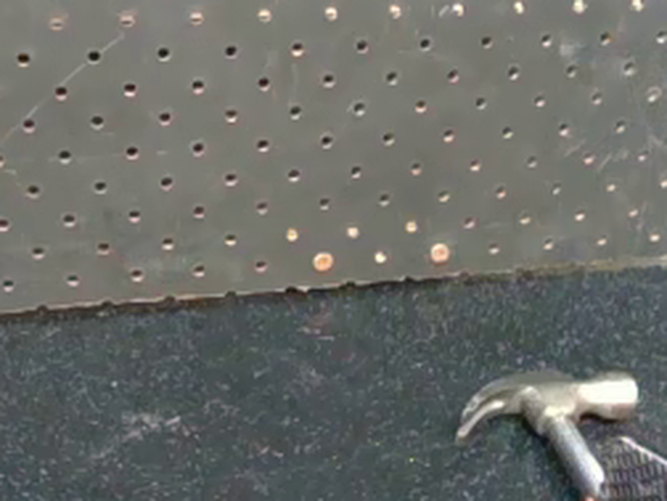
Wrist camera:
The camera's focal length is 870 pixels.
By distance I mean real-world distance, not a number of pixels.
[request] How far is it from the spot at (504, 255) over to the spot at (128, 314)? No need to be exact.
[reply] 16 cm
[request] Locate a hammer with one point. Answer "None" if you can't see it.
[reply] (562, 417)
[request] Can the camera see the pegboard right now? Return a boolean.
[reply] true
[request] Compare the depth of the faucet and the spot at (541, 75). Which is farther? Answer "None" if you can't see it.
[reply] None
